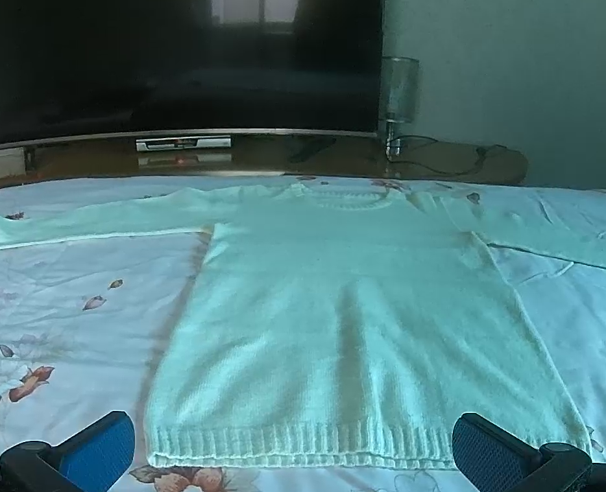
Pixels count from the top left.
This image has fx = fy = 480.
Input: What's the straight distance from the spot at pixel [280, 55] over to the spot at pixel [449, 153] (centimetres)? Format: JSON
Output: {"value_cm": 55.5}
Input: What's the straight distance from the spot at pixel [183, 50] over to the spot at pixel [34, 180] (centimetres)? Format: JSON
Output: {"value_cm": 52.9}
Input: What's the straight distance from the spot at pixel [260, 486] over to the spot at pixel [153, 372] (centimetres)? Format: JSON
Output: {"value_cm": 14.5}
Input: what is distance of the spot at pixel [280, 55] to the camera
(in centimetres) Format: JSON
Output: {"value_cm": 116.9}
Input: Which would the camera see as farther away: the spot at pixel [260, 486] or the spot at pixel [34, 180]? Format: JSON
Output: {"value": "spot at pixel [34, 180]"}
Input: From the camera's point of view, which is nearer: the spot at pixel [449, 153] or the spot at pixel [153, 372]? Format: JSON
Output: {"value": "spot at pixel [153, 372]"}
